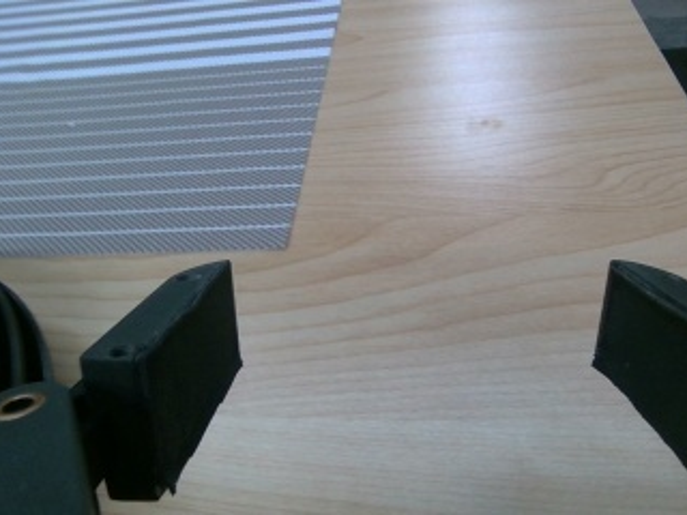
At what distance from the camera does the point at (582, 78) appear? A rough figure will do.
24 cm.
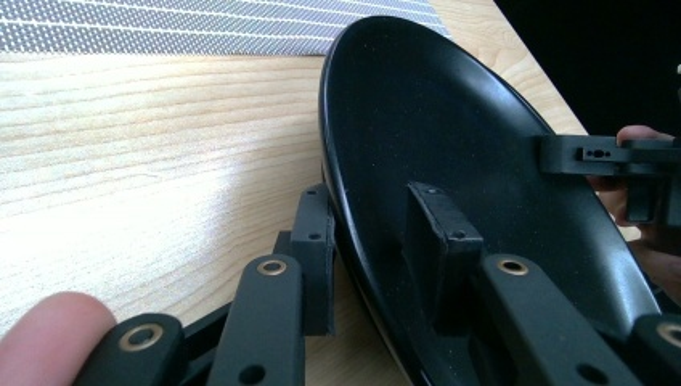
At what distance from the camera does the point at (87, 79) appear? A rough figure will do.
13 cm.
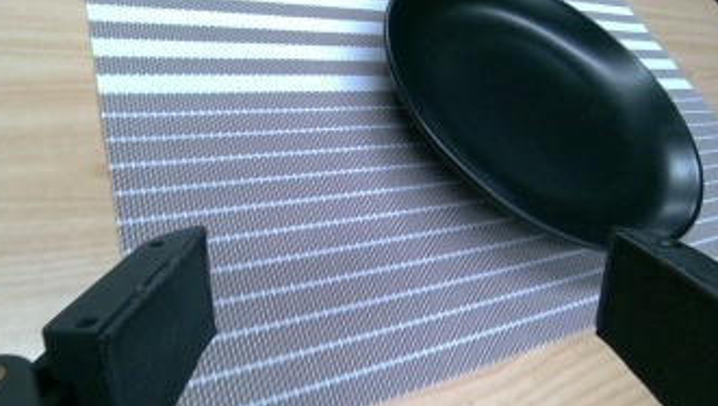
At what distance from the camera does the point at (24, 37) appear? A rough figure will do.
20 cm.
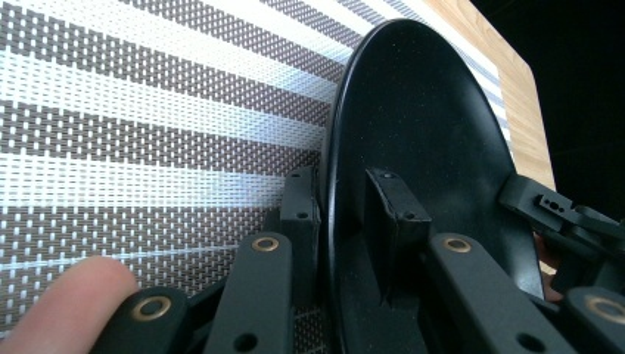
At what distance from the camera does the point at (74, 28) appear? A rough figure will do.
8 cm.
